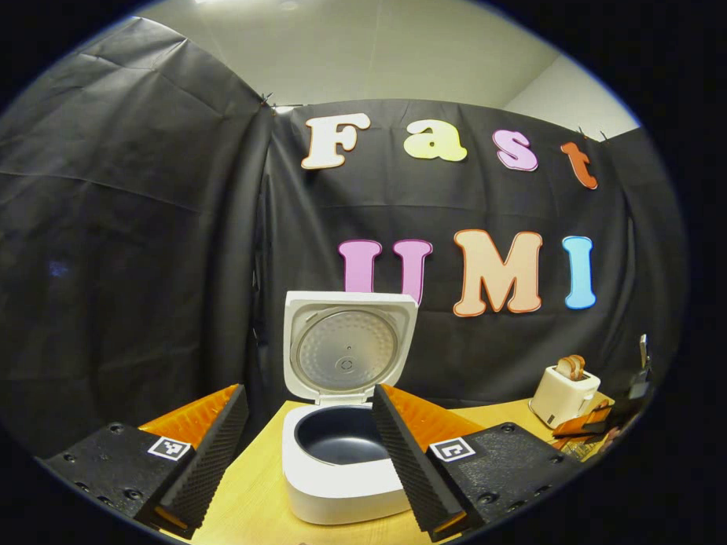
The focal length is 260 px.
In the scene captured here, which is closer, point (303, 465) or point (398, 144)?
point (303, 465)

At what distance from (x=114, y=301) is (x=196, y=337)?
265mm

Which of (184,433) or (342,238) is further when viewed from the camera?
(342,238)

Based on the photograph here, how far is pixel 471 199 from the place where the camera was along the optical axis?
776 millimetres

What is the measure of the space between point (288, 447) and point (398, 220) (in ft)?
2.509

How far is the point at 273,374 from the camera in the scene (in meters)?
0.806

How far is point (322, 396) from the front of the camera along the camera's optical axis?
43.5 centimetres

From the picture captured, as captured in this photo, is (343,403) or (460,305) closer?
(343,403)

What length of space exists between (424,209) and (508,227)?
304 mm

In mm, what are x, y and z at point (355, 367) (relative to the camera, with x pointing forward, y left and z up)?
(442, 9, -201)

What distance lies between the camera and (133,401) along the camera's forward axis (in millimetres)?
270

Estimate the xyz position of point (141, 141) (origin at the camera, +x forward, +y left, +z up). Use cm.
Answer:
(29.1, 43.1, 31.9)

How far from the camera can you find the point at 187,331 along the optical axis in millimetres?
477

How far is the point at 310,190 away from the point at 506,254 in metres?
0.757

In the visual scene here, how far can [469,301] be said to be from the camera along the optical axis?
746 mm

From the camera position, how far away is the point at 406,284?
0.803 metres

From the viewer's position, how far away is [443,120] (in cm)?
80.4
